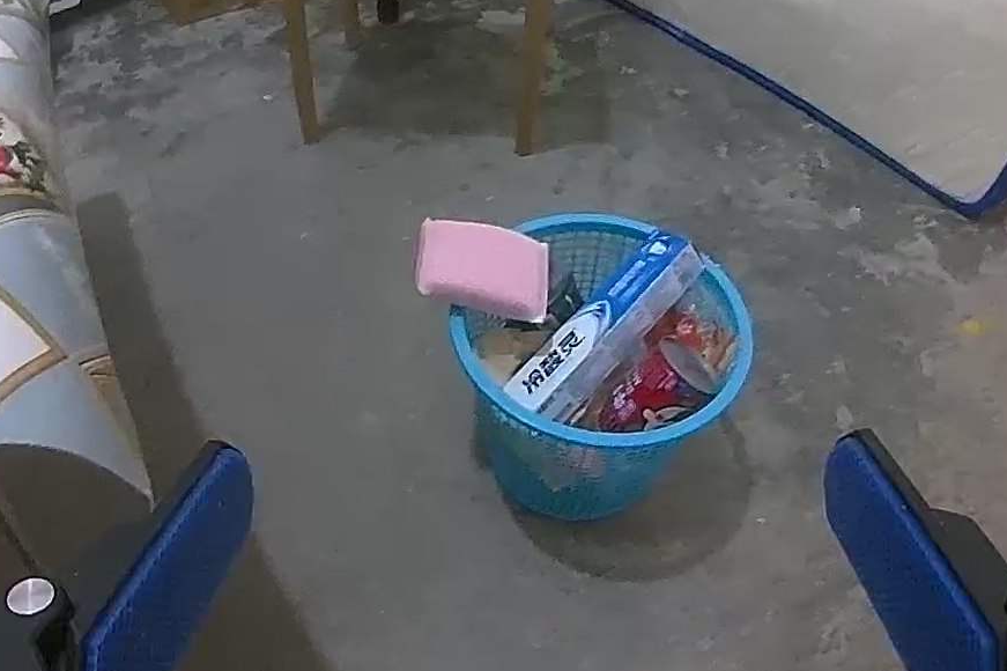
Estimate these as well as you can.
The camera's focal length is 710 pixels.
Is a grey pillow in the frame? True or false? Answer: False
